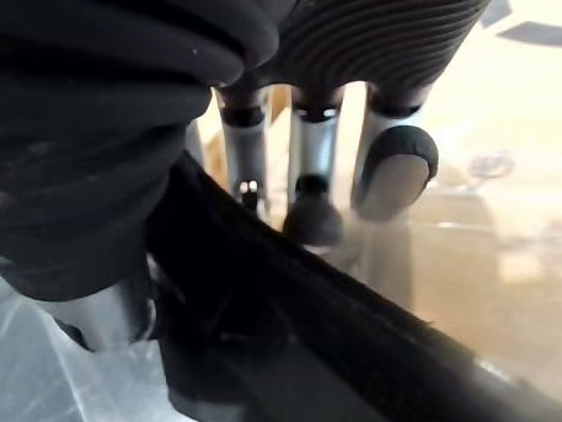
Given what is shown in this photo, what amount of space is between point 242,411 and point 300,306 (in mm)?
34

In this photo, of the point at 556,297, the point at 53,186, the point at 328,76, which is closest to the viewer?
the point at 53,186

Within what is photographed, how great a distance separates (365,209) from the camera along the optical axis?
0.390ft

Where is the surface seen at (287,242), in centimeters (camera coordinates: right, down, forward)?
(0.1, 0.7, 8.0)

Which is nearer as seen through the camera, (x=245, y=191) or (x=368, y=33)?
(x=368, y=33)

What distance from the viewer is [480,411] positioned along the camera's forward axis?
5.7cm

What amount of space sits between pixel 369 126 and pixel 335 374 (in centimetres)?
6.4

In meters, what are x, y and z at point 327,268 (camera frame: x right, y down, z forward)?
(0.009, 0.011, 0.074)

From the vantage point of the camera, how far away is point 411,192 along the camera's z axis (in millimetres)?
114

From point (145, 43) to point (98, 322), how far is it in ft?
0.177

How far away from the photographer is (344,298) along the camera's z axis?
0.069m

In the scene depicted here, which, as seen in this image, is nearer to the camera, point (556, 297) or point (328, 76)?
point (328, 76)

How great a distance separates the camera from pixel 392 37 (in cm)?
6.5

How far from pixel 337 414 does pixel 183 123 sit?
63mm

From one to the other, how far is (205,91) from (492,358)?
0.114 metres

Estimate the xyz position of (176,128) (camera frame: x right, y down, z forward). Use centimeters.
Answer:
(-1.8, -1.4, 6.4)

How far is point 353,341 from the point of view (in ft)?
0.225

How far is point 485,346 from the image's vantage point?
0.123m

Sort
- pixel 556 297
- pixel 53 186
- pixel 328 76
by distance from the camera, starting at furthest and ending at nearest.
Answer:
pixel 556 297 → pixel 328 76 → pixel 53 186

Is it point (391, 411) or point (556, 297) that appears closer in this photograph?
point (391, 411)

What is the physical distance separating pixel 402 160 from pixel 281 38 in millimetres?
49

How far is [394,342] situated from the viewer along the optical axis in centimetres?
6.4

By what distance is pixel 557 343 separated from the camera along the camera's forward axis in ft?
0.372
